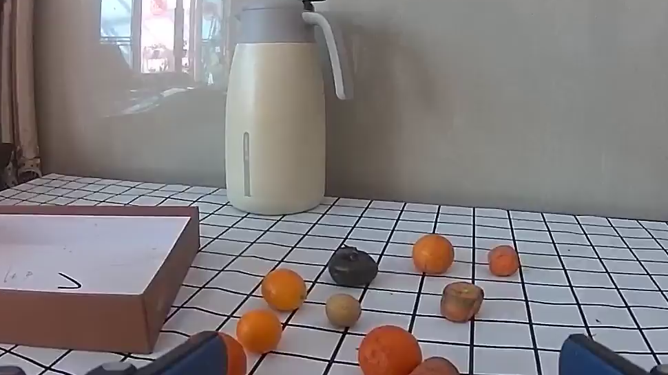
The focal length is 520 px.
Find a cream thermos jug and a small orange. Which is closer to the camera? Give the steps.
Cream thermos jug: pixel (275, 129), depth ≈ 61.0 cm
Small orange: pixel (260, 327), depth ≈ 33.5 cm
Comparison: 33.5 < 61.0
Closer: small orange
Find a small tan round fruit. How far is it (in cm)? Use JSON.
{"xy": [344, 309], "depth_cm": 37.7}
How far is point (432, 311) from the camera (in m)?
0.418
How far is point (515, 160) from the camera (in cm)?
71.7
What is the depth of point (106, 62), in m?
0.770
